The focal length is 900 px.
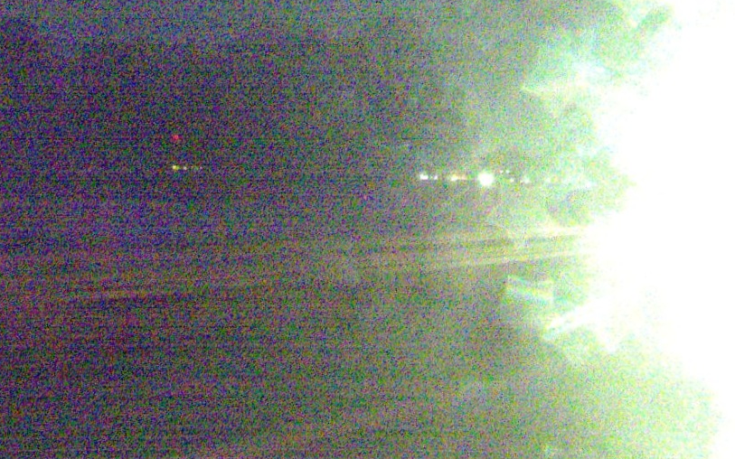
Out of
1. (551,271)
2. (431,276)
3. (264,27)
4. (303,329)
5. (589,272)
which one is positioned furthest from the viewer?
(589,272)

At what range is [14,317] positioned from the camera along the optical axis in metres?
8.42

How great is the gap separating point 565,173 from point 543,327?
2273 centimetres

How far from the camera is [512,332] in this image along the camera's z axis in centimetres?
1033

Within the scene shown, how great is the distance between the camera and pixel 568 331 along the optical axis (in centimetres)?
1036

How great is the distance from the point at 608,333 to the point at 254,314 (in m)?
3.90

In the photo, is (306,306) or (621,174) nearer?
(306,306)

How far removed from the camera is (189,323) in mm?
9634

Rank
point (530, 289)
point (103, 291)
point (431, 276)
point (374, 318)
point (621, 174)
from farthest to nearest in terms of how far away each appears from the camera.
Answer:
point (621, 174)
point (530, 289)
point (431, 276)
point (374, 318)
point (103, 291)

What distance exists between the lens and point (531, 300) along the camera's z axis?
43.4 feet

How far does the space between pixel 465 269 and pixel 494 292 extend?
0.67 m

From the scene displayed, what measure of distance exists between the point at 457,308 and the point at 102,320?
6078mm

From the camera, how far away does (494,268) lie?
621 inches

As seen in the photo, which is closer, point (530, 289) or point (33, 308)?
point (33, 308)

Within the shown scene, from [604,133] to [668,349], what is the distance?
76.5m

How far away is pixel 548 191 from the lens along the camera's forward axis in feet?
106

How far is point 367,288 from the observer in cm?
1220

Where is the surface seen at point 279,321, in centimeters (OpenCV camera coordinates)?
(-104, 105, 1063)

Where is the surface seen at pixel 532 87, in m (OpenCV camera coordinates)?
(0.47, -0.40, 2.69)

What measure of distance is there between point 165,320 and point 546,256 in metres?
10.1

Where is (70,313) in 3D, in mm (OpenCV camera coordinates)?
(-3023, 834, 8866)

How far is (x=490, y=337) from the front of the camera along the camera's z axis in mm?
9827

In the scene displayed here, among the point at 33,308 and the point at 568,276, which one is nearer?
the point at 33,308
